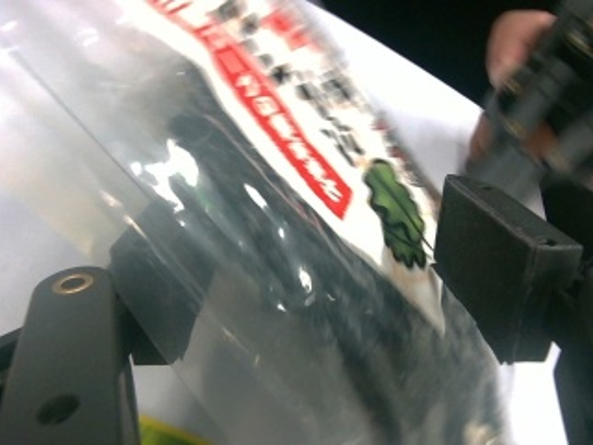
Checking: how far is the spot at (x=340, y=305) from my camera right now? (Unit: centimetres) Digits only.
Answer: 15.6
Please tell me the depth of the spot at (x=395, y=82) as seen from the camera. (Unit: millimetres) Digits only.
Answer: 321
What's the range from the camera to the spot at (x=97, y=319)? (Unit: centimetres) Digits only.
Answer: 6.5
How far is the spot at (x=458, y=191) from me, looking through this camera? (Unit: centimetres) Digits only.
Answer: 10.2
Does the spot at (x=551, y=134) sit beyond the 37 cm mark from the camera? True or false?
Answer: false
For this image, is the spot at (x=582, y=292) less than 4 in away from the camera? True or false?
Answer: true
